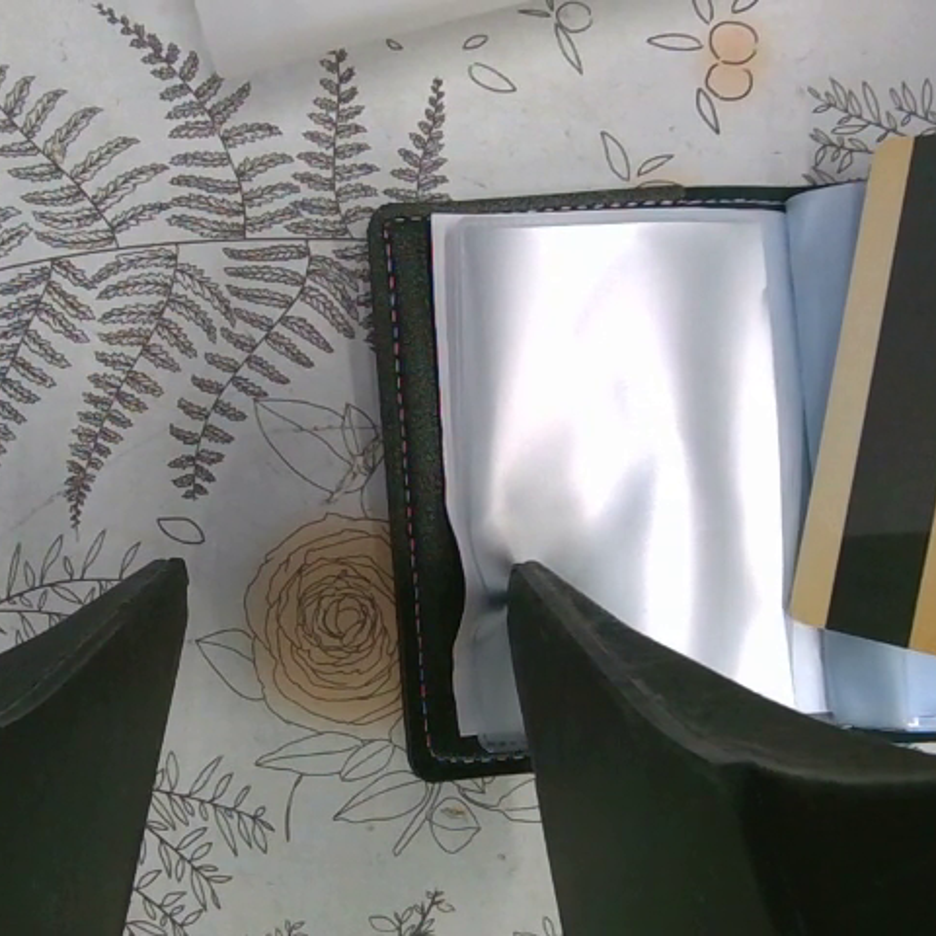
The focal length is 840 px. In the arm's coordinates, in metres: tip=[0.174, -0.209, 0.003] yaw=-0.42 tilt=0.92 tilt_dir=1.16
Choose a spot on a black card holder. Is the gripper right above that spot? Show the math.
Black card holder: at (445, 755)
Where the gripper would land: (349, 580)
Gap right in the image ≈ 0.017 m
Gap up in the image ≈ -0.032 m
Image right, in the arm's axes = (cos(yaw), sin(yaw)) = (cos(-0.42), sin(-0.42)) = (0.913, -0.408)
Image up, in the arm's axes = (-sin(yaw), cos(yaw)) = (0.408, 0.913)
Move = gap right · image right + gap up · image up = 0.017 · (0.913, -0.408) + (-0.032) · (0.408, 0.913) = (0.002, -0.036) m
Goal = tip + move = (0.174, -0.209) + (0.002, -0.036) = (0.176, -0.245) m
Length of the move = √(0.002² + (-0.036)²) = 0.036 m
Lined up (within 0.02 m)? 0.036 ≥ 0.02, so no
